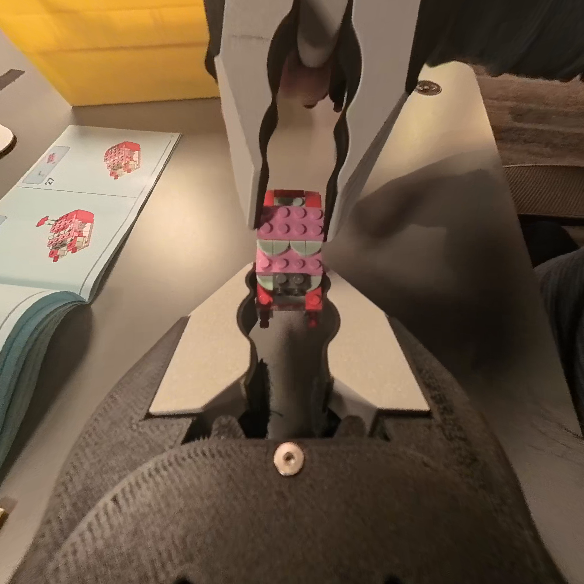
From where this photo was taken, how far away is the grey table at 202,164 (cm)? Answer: 23.8 centimetres, roughly.
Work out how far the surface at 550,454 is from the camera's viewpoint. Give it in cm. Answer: Maybe 13.2 centimetres.
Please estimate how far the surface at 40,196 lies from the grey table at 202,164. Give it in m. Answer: Straight line: 0.143 metres.
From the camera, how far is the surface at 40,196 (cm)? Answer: Looks like 21.8 centimetres.
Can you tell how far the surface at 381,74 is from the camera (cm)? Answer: Depth: 9.4 centimetres.
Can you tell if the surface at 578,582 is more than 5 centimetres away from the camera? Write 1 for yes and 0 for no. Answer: 1
